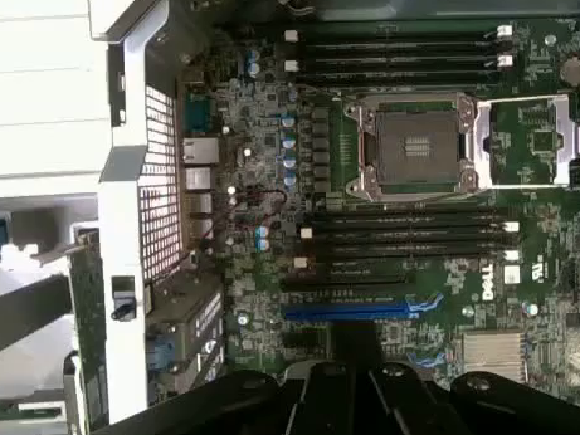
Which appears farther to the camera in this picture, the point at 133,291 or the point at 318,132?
the point at 318,132

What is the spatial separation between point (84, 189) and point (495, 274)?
0.312m

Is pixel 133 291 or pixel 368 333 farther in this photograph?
pixel 133 291

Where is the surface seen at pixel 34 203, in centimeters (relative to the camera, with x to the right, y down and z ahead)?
(-19.4, -1.1, 38.7)

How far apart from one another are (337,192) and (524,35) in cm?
17.5

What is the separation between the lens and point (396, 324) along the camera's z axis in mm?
360

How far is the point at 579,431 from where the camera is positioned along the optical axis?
89mm

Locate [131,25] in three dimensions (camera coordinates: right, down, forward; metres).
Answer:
(-0.069, -0.084, 0.218)

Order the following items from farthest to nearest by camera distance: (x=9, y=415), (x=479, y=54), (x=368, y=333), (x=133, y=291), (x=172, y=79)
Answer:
(x=9, y=415) → (x=479, y=54) → (x=172, y=79) → (x=133, y=291) → (x=368, y=333)

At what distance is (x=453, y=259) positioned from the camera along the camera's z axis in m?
0.354

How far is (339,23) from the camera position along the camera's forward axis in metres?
0.343

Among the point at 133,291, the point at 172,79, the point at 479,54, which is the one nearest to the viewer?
the point at 133,291

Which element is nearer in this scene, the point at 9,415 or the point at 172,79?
the point at 172,79

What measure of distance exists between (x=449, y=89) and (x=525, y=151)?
0.232 ft

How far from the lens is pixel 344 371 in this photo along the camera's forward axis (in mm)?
120

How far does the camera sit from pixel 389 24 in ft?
1.121

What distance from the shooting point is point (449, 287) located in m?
0.356

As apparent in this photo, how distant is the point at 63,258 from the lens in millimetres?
297

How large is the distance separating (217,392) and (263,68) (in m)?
0.281

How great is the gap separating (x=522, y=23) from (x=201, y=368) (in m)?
0.318

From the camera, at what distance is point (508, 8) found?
12.88 inches

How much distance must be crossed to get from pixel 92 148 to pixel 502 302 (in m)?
0.326

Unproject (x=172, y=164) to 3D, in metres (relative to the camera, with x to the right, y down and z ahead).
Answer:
(-0.072, -0.033, 0.313)
